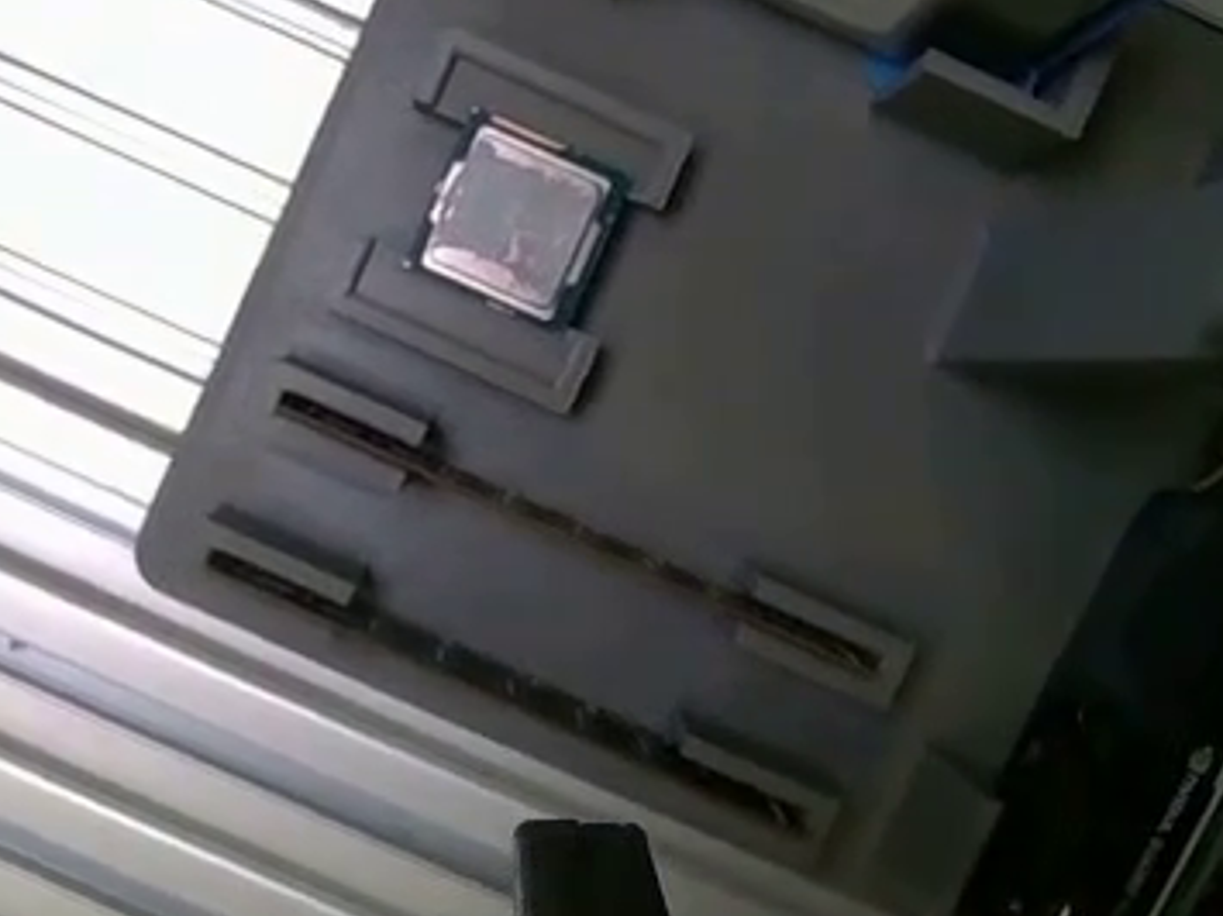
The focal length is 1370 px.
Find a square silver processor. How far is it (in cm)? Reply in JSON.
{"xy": [518, 222], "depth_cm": 28.4}
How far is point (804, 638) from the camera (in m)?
0.281
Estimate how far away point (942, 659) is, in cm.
30.0
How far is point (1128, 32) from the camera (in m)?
0.295
